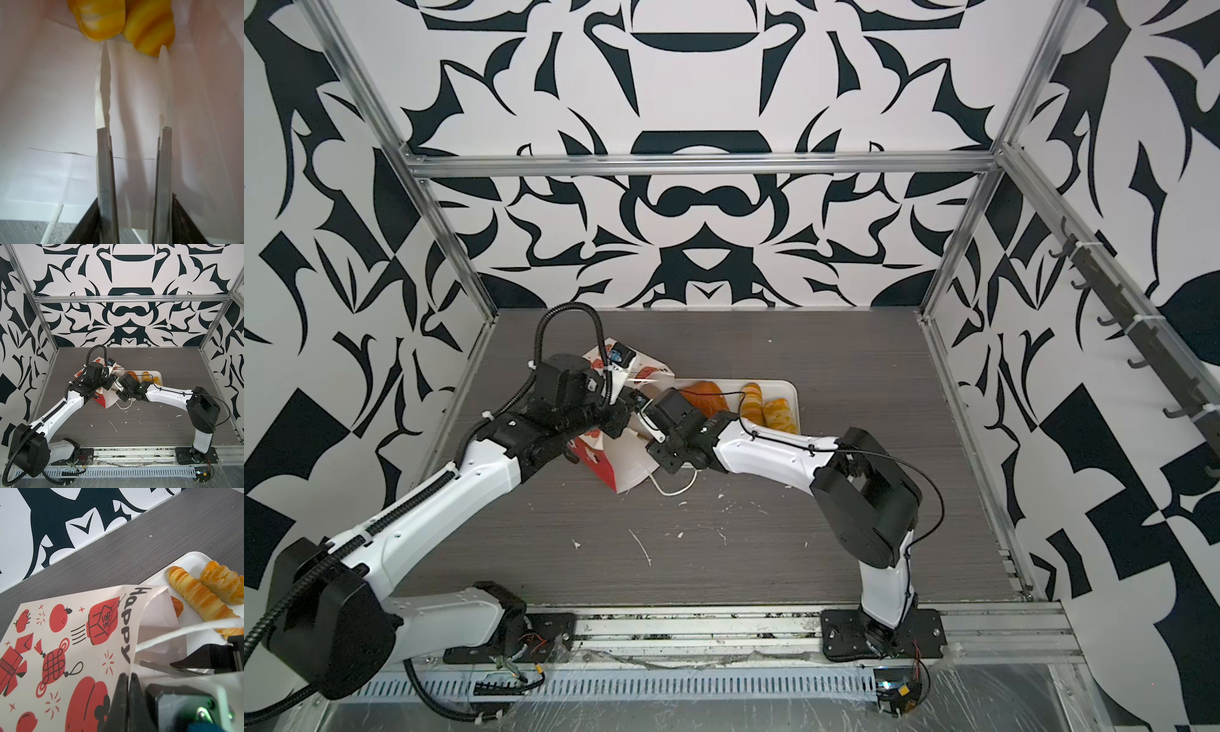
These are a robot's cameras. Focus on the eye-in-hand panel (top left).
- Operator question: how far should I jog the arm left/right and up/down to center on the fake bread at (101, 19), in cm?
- 4.2 centimeters left and 12.1 centimeters up
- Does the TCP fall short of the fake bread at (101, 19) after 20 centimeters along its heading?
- nope
